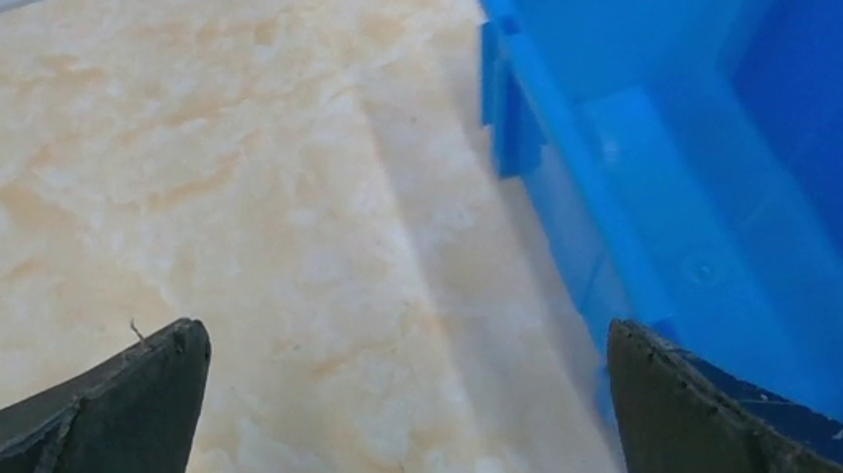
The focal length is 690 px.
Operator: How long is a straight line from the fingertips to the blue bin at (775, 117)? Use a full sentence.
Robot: The distance from the fingertips to the blue bin at (775, 117) is 28.3 centimeters.
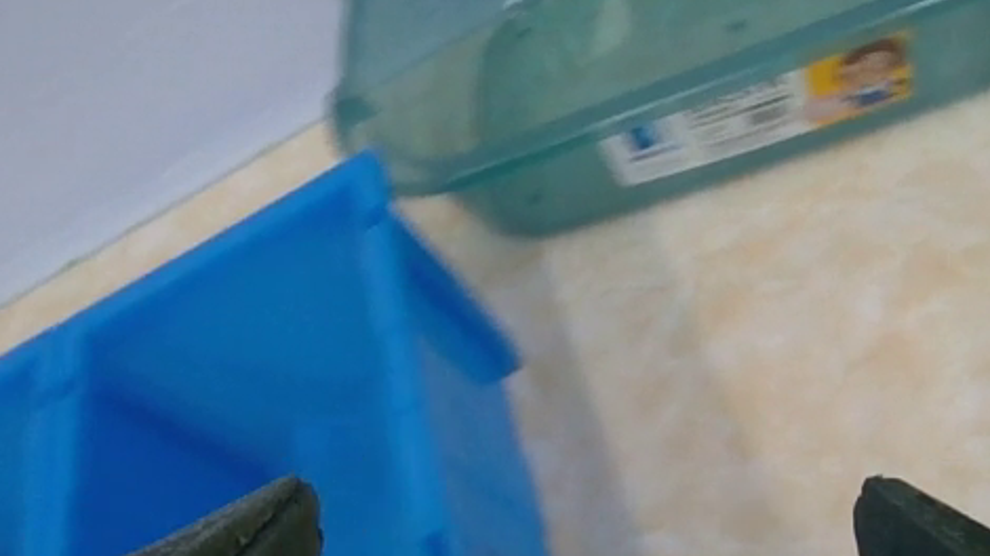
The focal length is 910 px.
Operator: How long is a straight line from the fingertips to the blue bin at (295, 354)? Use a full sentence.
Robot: The distance from the fingertips to the blue bin is 28.8 centimeters.
